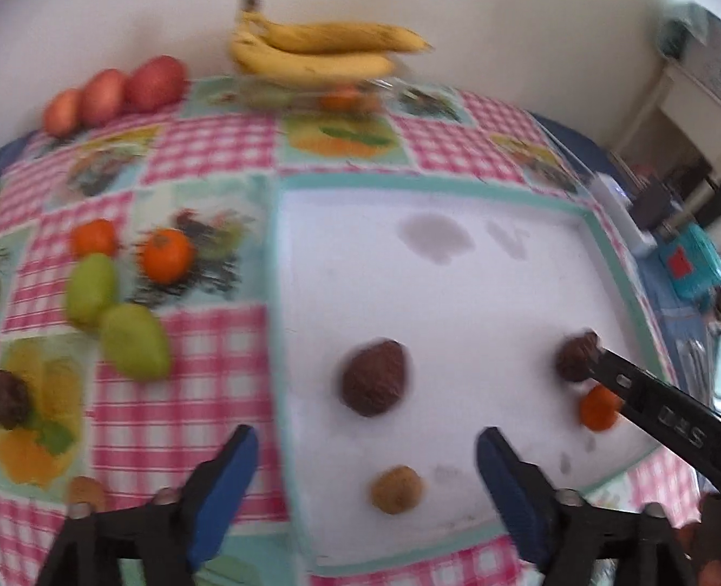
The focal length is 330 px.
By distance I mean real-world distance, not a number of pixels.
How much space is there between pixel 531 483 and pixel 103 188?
0.356m

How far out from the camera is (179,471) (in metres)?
0.138

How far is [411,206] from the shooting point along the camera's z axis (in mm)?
253

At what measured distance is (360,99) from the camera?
30.7 cm

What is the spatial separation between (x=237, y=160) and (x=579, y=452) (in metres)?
0.348

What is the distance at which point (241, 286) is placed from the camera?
201mm

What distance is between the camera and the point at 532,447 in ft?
0.564

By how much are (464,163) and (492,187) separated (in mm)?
67

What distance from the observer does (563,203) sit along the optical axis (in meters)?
0.265

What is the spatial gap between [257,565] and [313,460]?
0.067 meters

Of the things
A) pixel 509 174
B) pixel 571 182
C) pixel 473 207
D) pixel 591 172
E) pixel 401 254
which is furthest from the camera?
pixel 591 172

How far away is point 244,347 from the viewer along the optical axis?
181 millimetres

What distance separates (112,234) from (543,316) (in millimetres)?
320

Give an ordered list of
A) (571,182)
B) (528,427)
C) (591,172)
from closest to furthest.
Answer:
(528,427) < (571,182) < (591,172)

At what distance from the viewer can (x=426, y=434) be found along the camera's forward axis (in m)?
0.168

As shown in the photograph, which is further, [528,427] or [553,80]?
[553,80]

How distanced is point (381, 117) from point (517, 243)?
0.664ft

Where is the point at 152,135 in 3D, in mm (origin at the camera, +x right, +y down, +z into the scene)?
(-217, -175, 273)

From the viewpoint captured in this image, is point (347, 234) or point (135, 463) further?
point (347, 234)

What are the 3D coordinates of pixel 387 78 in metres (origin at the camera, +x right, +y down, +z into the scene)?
(0.027, -0.227, 0.296)

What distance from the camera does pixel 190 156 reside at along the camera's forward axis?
0.255 m

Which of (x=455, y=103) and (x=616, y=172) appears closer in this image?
(x=455, y=103)

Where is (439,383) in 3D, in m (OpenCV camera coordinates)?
(0.046, 0.052, 0.185)
